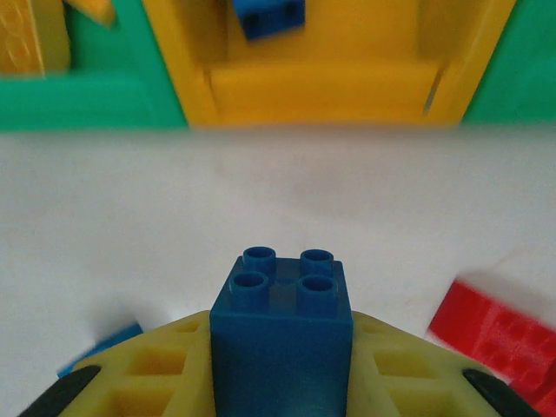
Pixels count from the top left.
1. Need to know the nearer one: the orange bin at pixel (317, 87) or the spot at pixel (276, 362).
The spot at pixel (276, 362).
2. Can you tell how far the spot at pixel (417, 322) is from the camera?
181mm.
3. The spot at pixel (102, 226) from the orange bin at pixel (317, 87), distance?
145mm.
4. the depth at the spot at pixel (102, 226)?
198mm.
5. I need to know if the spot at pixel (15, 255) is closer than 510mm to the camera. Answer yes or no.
Yes.
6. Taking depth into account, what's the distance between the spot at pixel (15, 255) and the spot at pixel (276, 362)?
205mm.
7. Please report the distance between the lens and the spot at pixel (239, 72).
137mm.
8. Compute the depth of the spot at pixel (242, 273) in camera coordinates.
85mm.
